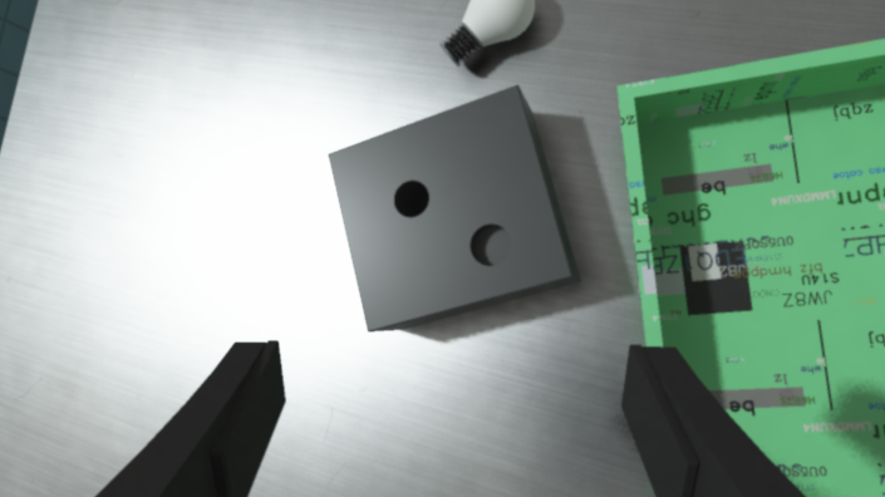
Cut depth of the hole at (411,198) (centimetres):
2.3
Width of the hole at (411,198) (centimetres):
1.3
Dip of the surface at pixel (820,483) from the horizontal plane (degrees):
0
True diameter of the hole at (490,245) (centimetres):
1.4
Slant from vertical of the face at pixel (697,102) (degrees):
0
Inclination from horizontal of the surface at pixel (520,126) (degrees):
1
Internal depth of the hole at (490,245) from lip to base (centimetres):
0.7
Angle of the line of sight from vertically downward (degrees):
18
